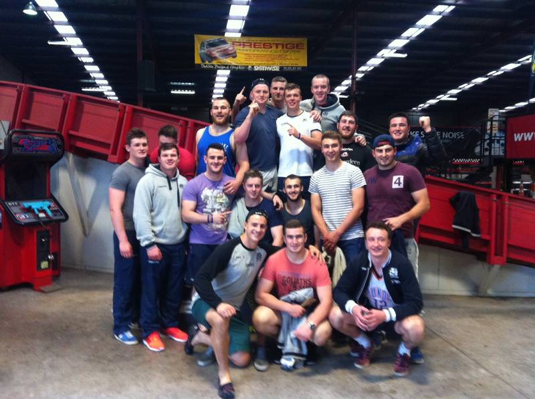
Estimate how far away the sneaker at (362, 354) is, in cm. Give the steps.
Opposite edges: (362, 346), (359, 368)
Actual size across the view ≈ 18.2 cm
Size in the image = √((362 - 359)² + (368 - 346)²) = 22 px
Focal length ≈ 540 px
Depth = focal length · actual size / size in the image = 540 · 18.2 / 22 = 446.7 cm
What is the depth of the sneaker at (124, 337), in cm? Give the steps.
Opposite edges: (114, 337), (136, 337)
Actual size across the view ≈ 20.3 cm
Size in the image = 136 - 114 = 22 px
Depth = focal length · actual size / size in the image = 540 · 20.3 / 22 = 498.3 cm
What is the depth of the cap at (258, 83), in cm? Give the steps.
Opposite edges: (251, 85), (268, 83)
Actual size across the view ≈ 17.5 cm
Size in the image = √((268 - 251)² + (85 - 83)²) = 17 px
Depth = focal length · actual size / size in the image = 540 · 17.5 / 17 = 555.9 cm
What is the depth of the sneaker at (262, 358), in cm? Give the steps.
Opposite edges: (261, 345), (261, 371)
Actual size across the view ≈ 20.7 cm
Size in the image = 371 - 345 = 26 px
Depth = focal length · actual size / size in the image = 540 · 20.7 / 26 = 429.9 cm
